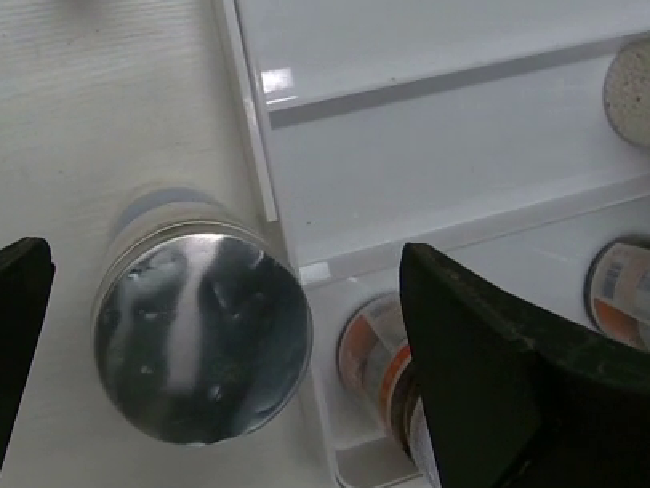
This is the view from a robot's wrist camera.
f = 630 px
Input: how far is the white stepped rectangular plastic tray at pixel (465, 4) in front of gripper along the direction its pointing
Reply in plain English.
Output: Roughly 19.0 centimetres.
Input: Sideways move to line up with the white stepped rectangular plastic tray at pixel (465, 4), please. Reply in plain English.
Output: From here, 11.6 centimetres to the right.
